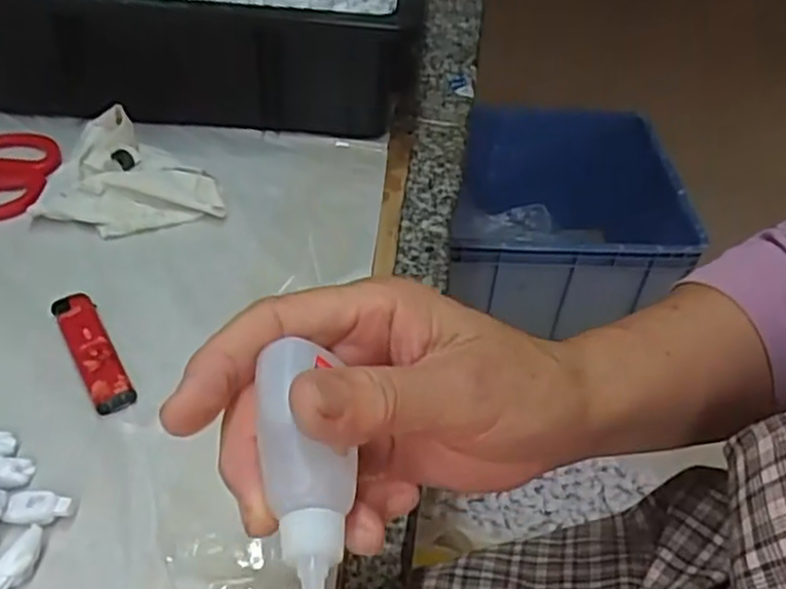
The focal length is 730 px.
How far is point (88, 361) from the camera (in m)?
0.35
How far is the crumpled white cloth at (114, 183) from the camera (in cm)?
43.7
